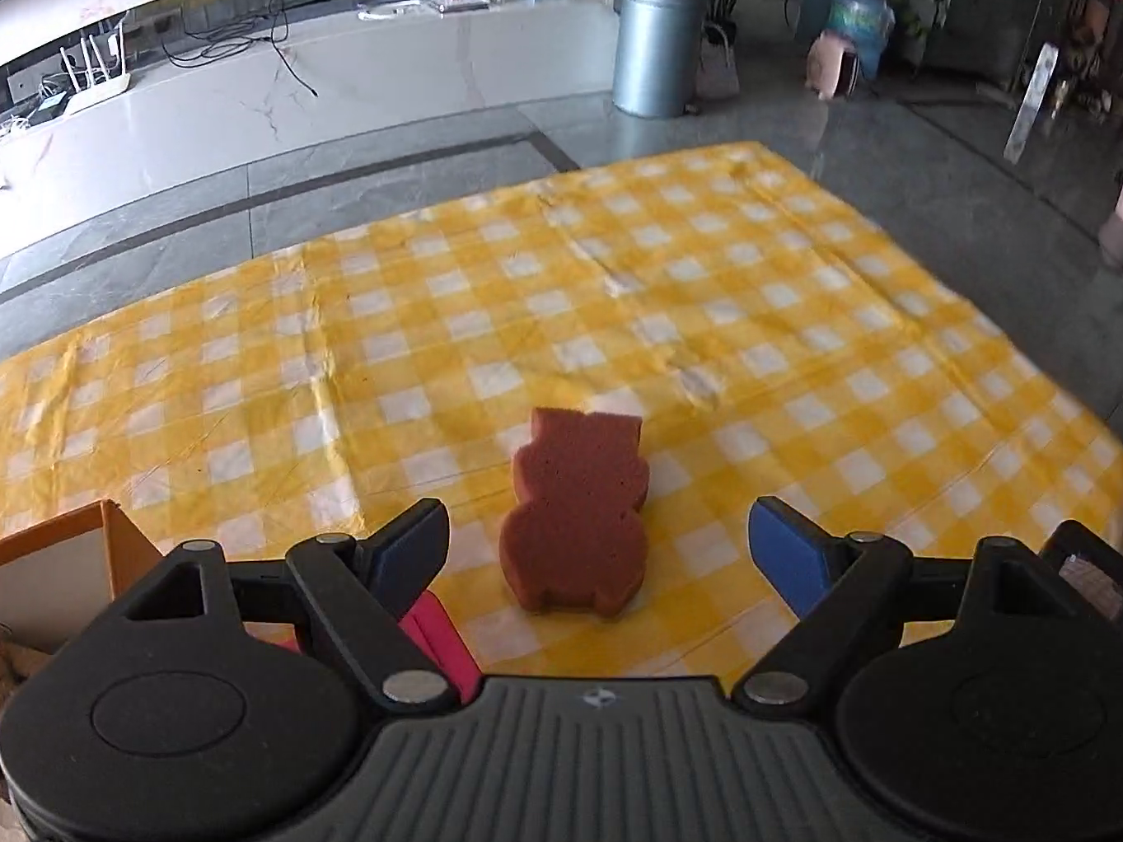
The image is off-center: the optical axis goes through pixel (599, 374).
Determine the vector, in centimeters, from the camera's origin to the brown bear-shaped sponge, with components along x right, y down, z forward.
(-1.1, 7.6, 30.0)
